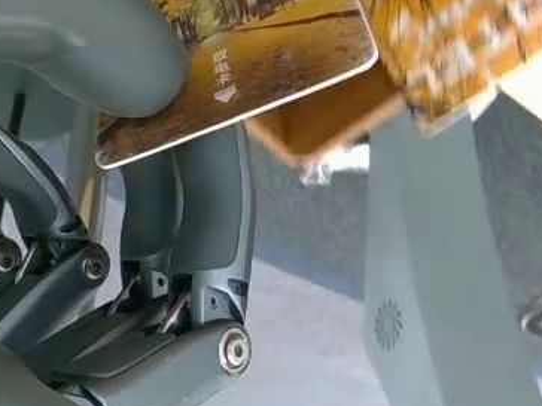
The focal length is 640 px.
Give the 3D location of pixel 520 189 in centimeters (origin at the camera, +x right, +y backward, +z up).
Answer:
(61.8, -171.7, 3.2)

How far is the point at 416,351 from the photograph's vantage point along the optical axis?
3.561 ft

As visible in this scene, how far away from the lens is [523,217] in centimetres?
182.1

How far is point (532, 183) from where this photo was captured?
1.69 m

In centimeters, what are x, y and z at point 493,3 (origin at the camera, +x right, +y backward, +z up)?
(4.8, -15.1, 4.4)

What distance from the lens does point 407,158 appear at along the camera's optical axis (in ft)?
4.08

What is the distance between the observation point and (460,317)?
110.6 cm

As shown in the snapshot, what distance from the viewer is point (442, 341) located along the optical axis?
3.509 feet

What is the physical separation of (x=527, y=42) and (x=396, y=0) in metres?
0.03

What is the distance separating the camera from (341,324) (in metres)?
2.15

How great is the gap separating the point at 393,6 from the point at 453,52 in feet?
0.07

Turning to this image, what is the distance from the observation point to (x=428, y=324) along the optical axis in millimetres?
1076

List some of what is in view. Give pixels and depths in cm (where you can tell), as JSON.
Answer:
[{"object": "yellow autumn-tree card", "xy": [237, 2]}, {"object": "wooden card box", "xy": [323, 110], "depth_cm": 18.5}]

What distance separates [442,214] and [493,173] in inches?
19.90

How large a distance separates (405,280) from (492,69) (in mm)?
1006
